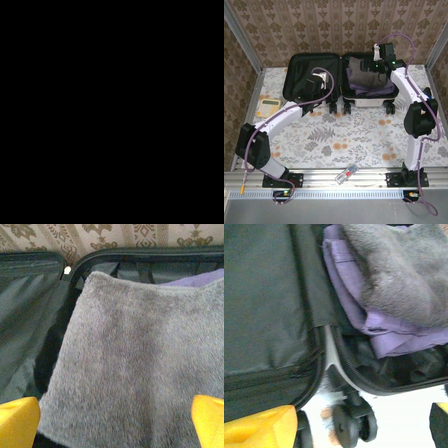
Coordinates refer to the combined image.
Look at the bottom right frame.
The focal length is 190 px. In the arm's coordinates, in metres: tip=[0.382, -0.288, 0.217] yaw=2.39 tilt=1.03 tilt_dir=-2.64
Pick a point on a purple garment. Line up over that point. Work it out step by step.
Purple garment: pixel (398, 335)
Where the gripper would land: (304, 433)
Error right in the image ≈ 0.121 m
Error up in the image ≈ 0.138 m
Image right, in the arm's axes = (cos(yaw), sin(yaw)) = (cos(2.39), sin(2.39)) = (-0.731, 0.683)
Image up, in the arm's axes = (-sin(yaw), cos(yaw)) = (-0.683, -0.731)
Move = error right × image right + error up × image up = 0.121 × (-0.731, 0.683) + 0.138 × (-0.683, -0.731) = (-0.183, -0.018) m
Target = tip + move = (0.382, -0.288) + (-0.183, -0.018) = (0.199, -0.306) m
Length of the move = √((-0.183)² + (-0.018)²) = 0.184 m
Already lined up (within 0.02 m)? 0.184 ≥ 0.02, so no
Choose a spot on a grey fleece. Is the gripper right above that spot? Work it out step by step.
Grey fleece: pixel (413, 273)
Where the gripper would land: (304, 433)
Error right in the image ≈ 0.098 m
Error up in the image ≈ 0.188 m
Image right, in the arm's axes = (cos(yaw), sin(yaw)) = (cos(2.39), sin(2.39)) = (-0.731, 0.683)
Image up, in the arm's axes = (-sin(yaw), cos(yaw)) = (-0.683, -0.731)
Move = error right × image right + error up × image up = 0.098 × (-0.731, 0.683) + 0.188 × (-0.683, -0.731) = (-0.200, -0.070) m
Target = tip + move = (0.382, -0.288) + (-0.200, -0.070) = (0.182, -0.358) m
Length of the move = √((-0.200)² + (-0.070)²) = 0.212 m
Lined up (within 0.02 m)? 0.212 ≥ 0.02, so no
